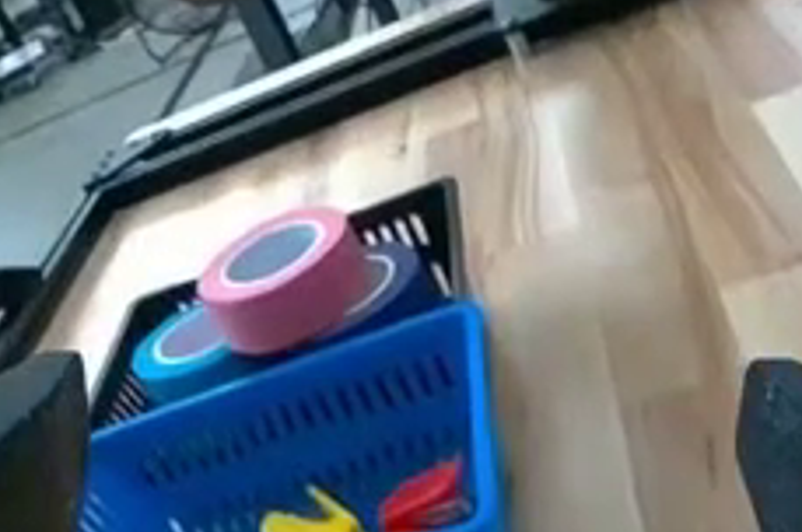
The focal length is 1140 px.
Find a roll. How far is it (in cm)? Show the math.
Position in the image: (288, 278)
Edge pixels: (215, 318), (362, 245)
Span in pixels = √((362 - 215)² + (318 - 245)²) = 164 px
Actual span ≈ 6.0 cm
Depth = focal length · actual span / span in pixels = 1140 · 6.0 / 164 = 41.7 cm
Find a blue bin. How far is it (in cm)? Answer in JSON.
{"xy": [358, 414], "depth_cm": 39.2}
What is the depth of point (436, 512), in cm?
35.0
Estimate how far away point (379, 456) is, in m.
0.40
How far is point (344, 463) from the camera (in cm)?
39.8
